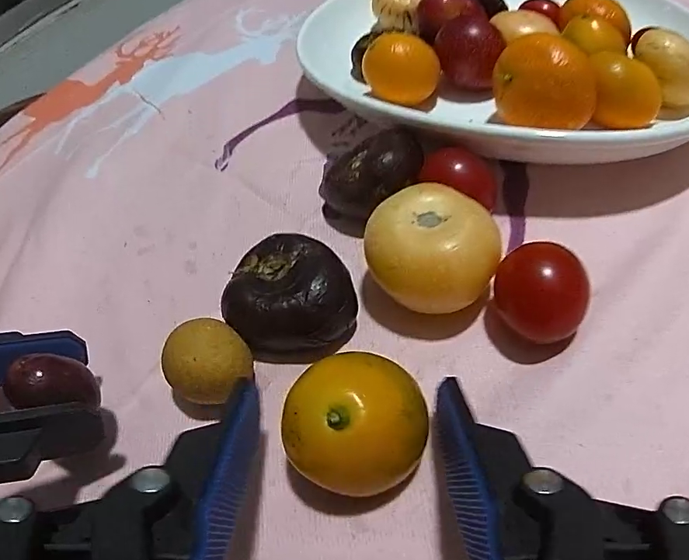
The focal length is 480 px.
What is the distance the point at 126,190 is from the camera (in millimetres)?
239

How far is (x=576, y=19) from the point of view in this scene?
195 millimetres

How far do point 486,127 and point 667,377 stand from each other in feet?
0.341

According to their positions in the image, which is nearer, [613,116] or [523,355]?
[523,355]

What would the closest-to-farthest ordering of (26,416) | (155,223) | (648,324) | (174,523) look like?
(174,523)
(26,416)
(648,324)
(155,223)

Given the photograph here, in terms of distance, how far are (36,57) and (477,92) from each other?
4.236 ft

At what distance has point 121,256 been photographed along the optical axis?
0.672ft

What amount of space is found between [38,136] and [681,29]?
47.4 cm

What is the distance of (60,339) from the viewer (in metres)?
0.140

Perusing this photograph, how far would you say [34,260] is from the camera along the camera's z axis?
0.213 m

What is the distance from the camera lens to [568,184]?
0.600ft

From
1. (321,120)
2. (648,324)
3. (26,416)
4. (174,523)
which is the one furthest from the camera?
(321,120)

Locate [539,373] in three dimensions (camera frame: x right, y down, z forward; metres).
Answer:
(0.058, 0.028, 0.133)

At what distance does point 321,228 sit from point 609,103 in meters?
0.137

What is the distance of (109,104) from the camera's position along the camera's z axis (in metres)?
0.323

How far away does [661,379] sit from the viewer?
0.120 m

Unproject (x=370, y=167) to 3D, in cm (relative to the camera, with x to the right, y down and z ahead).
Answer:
(0.9, -4.1, 17.2)

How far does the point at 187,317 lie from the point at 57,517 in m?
0.109

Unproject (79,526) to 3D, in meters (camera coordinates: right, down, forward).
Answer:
(-0.048, 0.045, 0.069)

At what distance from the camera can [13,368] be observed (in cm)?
11.8

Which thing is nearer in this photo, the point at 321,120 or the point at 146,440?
the point at 146,440

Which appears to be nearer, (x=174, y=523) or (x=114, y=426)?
(x=174, y=523)

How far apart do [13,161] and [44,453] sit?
291mm
